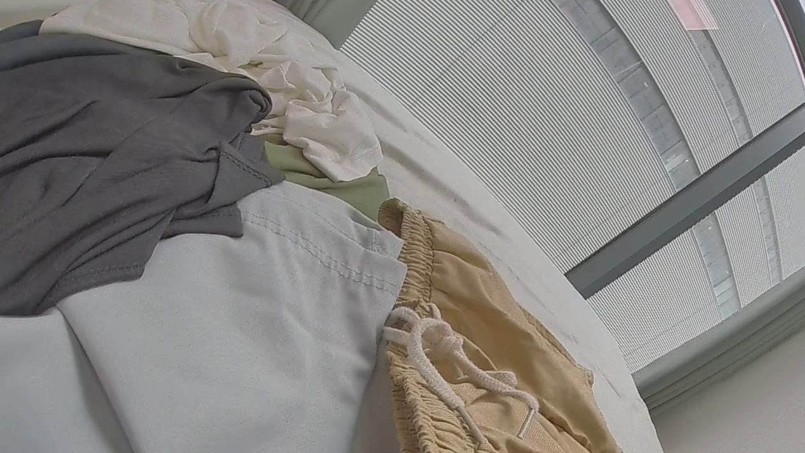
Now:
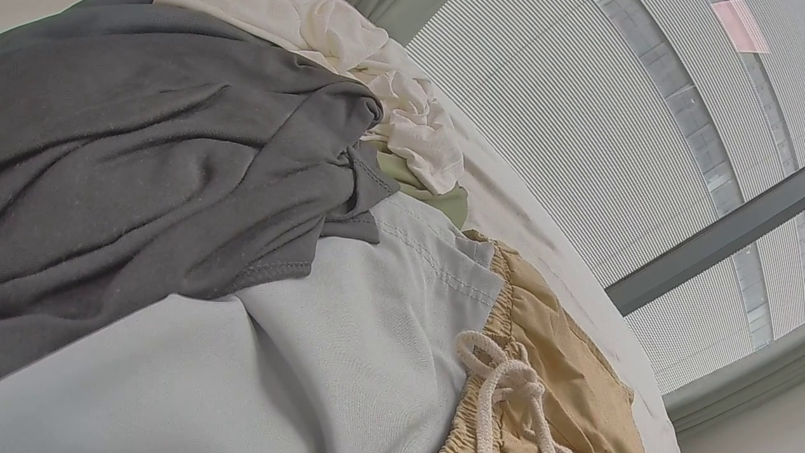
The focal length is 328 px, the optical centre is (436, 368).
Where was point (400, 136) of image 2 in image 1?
[295, 127]
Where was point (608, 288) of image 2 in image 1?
[568, 272]
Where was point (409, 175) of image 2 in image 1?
[306, 165]
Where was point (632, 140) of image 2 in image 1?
[579, 122]
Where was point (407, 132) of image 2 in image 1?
[304, 121]
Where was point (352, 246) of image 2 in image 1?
[204, 241]
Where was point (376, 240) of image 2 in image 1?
[239, 233]
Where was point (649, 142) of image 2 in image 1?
[597, 122]
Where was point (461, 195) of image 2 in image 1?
[376, 182]
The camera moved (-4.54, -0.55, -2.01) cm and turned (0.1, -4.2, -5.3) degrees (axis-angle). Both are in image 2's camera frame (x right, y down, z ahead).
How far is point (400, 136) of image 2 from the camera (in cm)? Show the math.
Match in image 1: (295, 127)
Lens distortion: too large to triangulate
Estimated depth ≈ 23.2 cm
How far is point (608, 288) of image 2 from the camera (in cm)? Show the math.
Match in image 1: (568, 272)
Lens distortion: too large to triangulate
Estimated depth ≈ 141.4 cm
